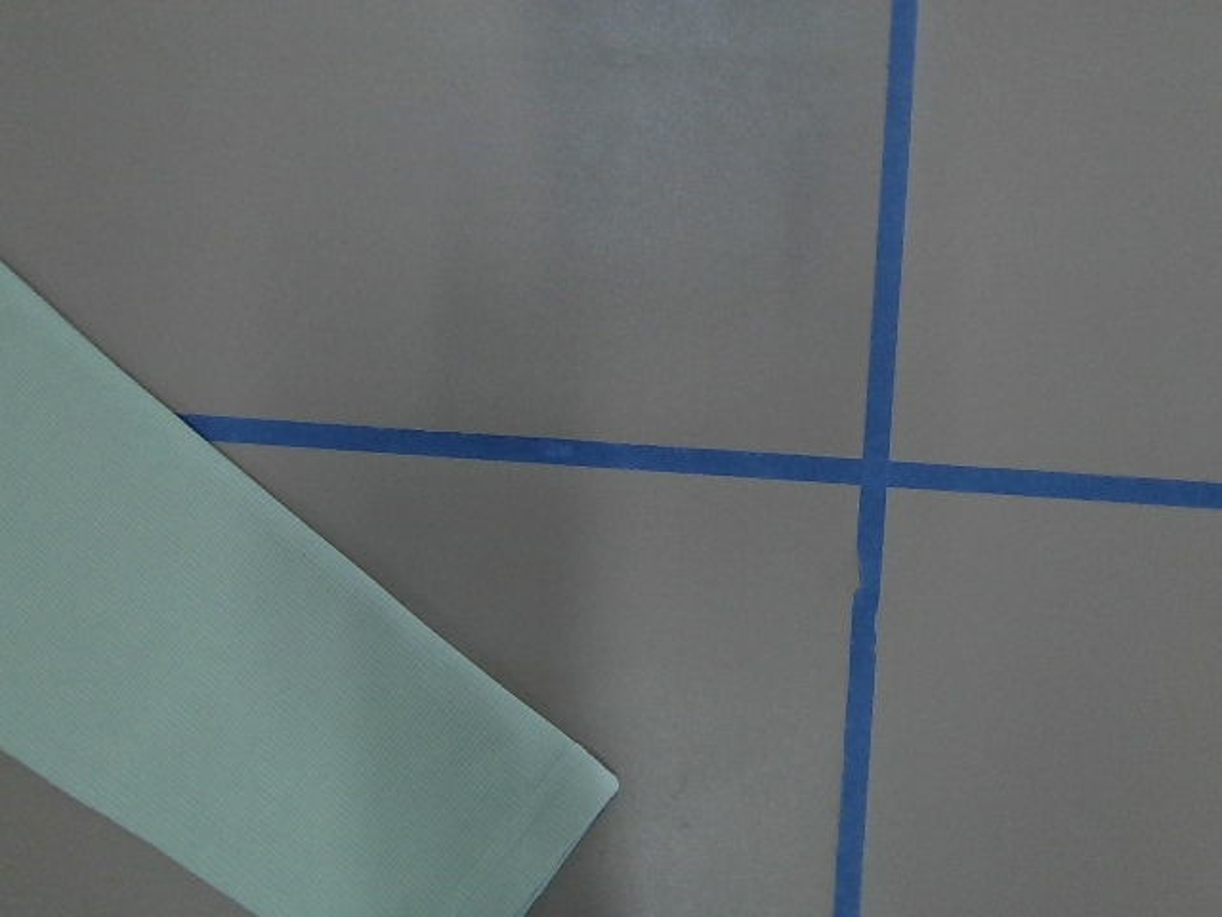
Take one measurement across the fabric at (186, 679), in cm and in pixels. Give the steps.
Real size ~ 13.6 cm
Edges: (84, 802), (310, 532)
Apparent size = sqrt((310 - 84)**2 + (802 - 532)**2) = 352 px
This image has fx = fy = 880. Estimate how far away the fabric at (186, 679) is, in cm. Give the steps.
Distance from the camera = focal length * real size / apparent size = 880 * 13.6 / 352 = 34.0 cm
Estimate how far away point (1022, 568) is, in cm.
33.4
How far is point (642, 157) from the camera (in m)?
0.341
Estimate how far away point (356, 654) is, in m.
0.339
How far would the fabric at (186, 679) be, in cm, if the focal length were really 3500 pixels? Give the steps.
Distance from the camera = focal length * real size / apparent size = 3500 * 13.6 / 352 = 135.2 cm
